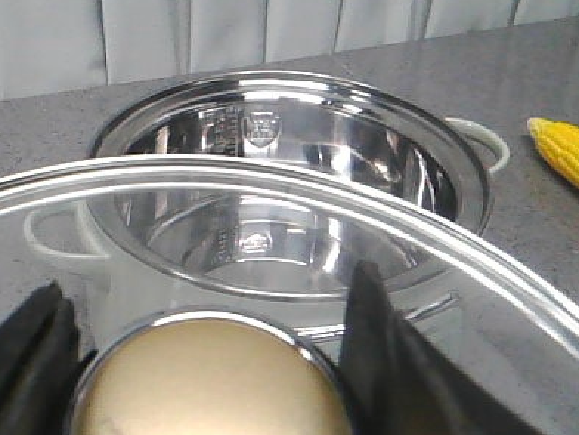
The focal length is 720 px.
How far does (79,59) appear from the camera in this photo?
743 millimetres

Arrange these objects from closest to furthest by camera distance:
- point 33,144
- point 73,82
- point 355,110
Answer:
point 355,110 < point 33,144 < point 73,82

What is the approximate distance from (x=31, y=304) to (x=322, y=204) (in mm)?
114

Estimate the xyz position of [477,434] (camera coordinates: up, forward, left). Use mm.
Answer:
(-24, 83, -20)

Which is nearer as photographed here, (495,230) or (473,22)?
(495,230)

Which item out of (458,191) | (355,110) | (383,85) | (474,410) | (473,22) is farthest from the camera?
(473,22)

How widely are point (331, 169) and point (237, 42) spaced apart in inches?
14.15

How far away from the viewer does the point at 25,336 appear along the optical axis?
9.6cm

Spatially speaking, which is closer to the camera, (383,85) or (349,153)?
(349,153)

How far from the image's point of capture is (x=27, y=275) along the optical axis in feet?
1.668

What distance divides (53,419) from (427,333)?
151 millimetres

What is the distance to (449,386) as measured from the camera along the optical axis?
93 mm

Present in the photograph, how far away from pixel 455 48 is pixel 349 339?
0.845 meters

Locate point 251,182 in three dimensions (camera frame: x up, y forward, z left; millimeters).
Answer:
(10, 210, 11)

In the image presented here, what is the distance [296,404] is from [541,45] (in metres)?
0.916

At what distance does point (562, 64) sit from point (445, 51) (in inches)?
5.25

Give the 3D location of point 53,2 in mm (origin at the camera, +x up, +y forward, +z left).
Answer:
(213, 694, 233)

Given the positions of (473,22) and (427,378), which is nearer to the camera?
(427,378)

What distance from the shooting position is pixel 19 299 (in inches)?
19.00

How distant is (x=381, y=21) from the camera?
88.9 centimetres

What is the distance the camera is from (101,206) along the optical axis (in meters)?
0.204

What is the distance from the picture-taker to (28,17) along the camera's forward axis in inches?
27.21

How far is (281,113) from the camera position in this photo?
513 mm
